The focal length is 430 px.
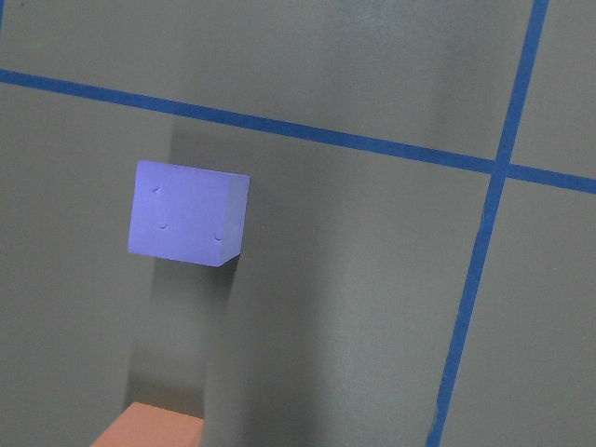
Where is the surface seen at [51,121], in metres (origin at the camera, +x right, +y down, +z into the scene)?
(-0.195, -0.079, 0.338)

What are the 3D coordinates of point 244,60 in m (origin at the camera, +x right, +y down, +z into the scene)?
(-0.040, -0.120, 0.320)

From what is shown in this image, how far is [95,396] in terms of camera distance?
1.160 feet

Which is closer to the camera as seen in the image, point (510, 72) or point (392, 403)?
point (510, 72)

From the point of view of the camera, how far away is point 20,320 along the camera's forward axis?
1.163 feet

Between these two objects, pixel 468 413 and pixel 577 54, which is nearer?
pixel 577 54

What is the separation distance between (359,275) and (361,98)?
0.13 meters

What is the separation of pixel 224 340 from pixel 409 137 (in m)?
0.21

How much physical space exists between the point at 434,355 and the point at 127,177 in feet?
0.90

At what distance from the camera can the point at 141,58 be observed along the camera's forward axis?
0.33 metres

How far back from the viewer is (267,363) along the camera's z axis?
33.8 cm

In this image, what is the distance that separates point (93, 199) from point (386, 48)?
251mm

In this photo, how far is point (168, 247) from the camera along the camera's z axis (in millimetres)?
274

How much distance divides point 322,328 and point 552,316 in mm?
169

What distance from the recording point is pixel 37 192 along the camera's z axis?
0.34m

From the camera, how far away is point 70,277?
0.35 m

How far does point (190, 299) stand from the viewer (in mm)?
339

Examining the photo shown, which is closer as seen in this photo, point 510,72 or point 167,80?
point 510,72

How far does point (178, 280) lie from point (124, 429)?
4.49 inches

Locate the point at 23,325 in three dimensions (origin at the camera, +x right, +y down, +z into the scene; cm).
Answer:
(-22.7, 8.6, 35.5)

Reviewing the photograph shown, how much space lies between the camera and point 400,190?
31.7 centimetres
